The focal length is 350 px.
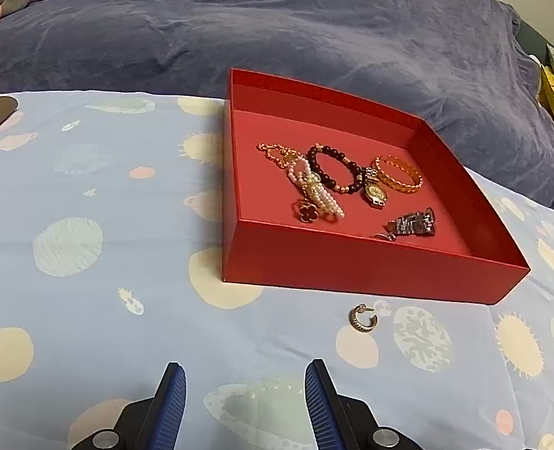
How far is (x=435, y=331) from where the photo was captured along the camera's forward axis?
221 millimetres

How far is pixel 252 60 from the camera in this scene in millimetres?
737

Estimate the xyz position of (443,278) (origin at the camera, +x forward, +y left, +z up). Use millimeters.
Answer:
(225, -117, -33)

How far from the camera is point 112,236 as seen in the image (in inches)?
8.09

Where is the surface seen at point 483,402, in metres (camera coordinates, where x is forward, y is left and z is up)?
(0.188, -0.145, -0.113)

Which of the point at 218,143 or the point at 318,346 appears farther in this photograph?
the point at 218,143

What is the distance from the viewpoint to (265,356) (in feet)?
0.58

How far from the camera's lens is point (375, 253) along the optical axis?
0.651ft

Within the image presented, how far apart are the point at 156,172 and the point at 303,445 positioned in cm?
21.8

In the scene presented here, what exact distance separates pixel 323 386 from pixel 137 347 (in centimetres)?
10.5

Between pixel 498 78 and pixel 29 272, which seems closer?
pixel 29 272

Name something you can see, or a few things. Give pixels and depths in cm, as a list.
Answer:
- desk (19, 272): 16.7 cm
- red tray (365, 272): 21.0 cm

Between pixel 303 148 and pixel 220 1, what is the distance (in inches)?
33.92

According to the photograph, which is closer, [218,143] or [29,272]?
[29,272]

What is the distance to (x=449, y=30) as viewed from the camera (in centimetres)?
110.7

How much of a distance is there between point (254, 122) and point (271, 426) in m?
0.30

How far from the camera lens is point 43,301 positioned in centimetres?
16.0

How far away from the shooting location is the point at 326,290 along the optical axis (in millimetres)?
220
